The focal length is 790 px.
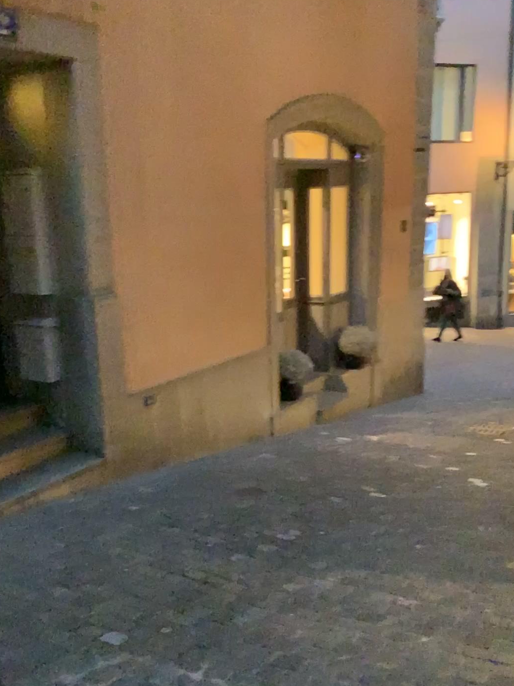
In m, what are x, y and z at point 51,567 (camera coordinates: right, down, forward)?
(-0.94, 1.03, 3.53)

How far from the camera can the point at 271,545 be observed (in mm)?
4024

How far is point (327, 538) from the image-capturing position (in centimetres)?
418

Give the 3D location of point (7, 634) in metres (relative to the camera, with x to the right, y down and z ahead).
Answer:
(-0.94, 1.10, 2.87)

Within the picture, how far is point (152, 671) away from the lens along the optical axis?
2669 millimetres

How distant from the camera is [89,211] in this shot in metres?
4.91

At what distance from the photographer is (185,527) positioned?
4210 millimetres

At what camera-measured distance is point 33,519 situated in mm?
4147

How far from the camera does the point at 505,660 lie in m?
2.83

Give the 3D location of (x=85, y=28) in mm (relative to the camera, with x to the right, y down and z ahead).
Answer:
(-998, -1820, 4603)

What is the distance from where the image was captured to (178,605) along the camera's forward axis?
3.23m

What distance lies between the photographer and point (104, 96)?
15.8ft
